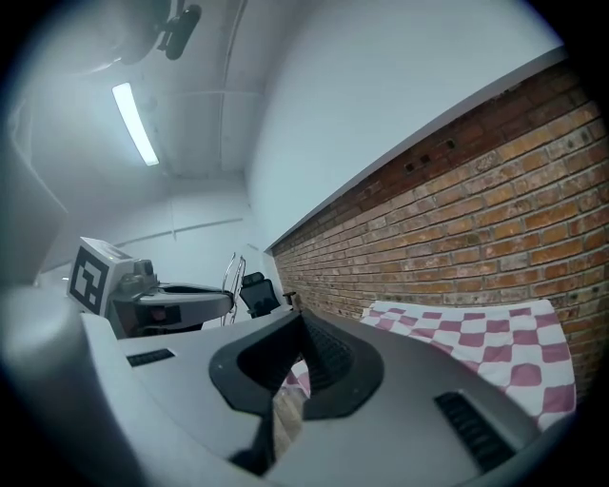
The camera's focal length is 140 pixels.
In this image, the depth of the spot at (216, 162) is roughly 218 centimetres.
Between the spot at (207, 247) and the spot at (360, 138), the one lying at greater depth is the spot at (207, 247).
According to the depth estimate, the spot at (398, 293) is 66 centimetres from the camera.
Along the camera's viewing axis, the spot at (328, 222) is 103 centimetres out.
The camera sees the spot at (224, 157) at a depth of 210 centimetres.
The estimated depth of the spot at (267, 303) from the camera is 190 centimetres.
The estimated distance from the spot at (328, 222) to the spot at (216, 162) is 248 centimetres.
